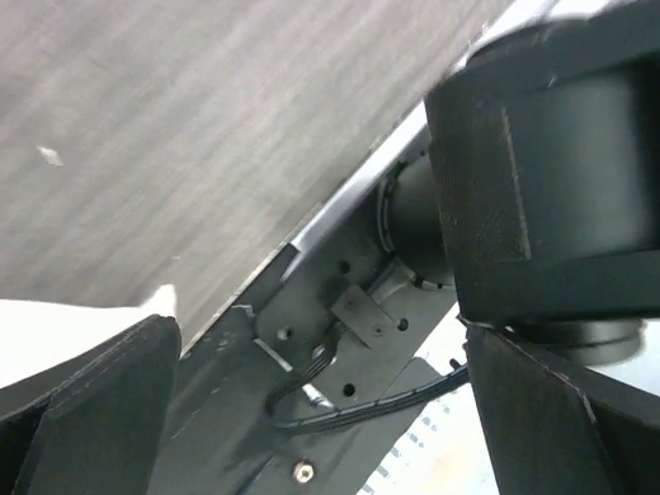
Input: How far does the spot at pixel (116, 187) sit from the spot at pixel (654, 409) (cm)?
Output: Just about 20.9 cm.
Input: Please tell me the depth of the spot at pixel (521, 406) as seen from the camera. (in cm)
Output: Roughly 10.9 cm from the viewpoint.
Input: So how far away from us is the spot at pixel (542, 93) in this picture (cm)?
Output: Approximately 11.9 cm.
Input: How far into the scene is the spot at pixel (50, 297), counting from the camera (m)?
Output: Roughly 0.207 m.
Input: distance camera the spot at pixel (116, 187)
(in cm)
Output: Looks like 21.8 cm.
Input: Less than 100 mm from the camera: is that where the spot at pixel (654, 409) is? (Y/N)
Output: Y
